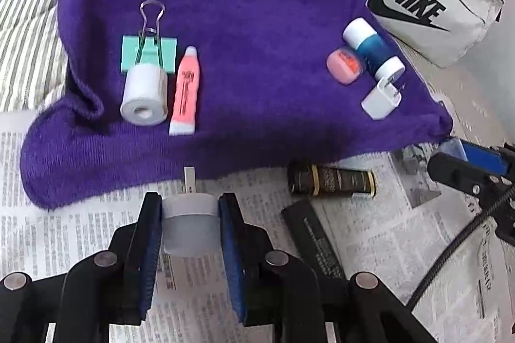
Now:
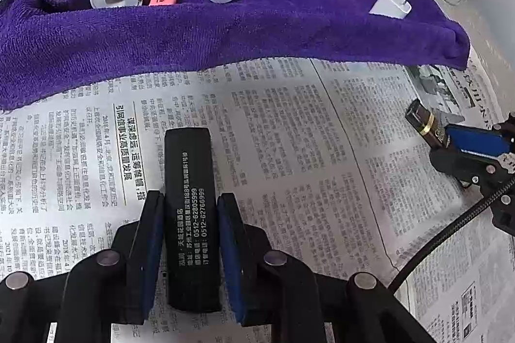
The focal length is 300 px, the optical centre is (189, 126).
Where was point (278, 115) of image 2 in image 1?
[277, 215]
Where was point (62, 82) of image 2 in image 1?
[98, 187]
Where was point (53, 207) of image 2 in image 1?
hidden
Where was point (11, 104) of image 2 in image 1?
[53, 204]
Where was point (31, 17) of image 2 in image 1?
[74, 139]
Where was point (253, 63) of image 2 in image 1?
[260, 169]
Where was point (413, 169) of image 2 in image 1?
[388, 249]
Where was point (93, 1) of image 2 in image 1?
[123, 113]
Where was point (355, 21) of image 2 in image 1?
[349, 131]
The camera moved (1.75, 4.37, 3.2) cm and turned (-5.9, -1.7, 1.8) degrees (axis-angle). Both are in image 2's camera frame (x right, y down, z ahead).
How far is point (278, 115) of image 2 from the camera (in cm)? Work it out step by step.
Match in image 1: (277, 215)
Lens distortion: too large to triangulate
Depth by eye ≈ 15.6 cm
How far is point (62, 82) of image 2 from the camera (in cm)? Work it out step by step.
Match in image 1: (98, 187)
Lens distortion: too large to triangulate
Depth by eye ≈ 14.1 cm
